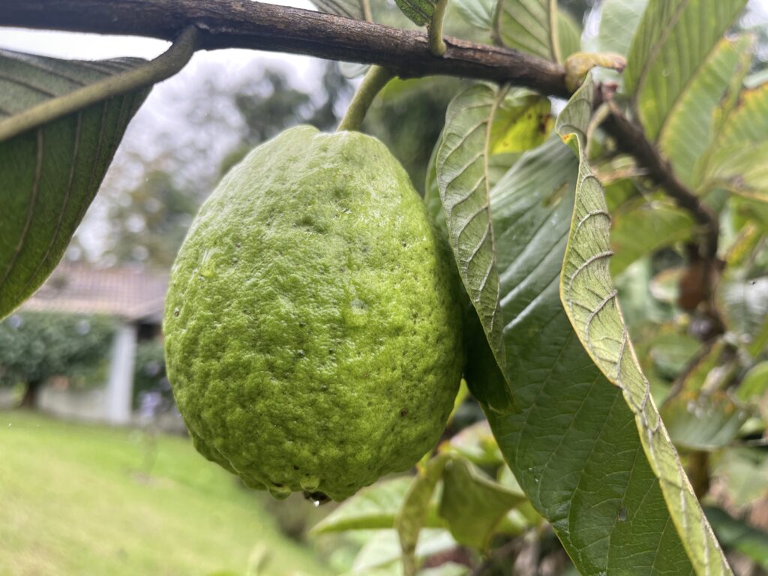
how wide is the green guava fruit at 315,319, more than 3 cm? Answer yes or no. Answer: yes
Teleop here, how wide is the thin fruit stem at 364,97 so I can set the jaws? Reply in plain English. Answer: 0.5 cm
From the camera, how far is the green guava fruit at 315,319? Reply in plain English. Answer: Roughly 20.9 cm.
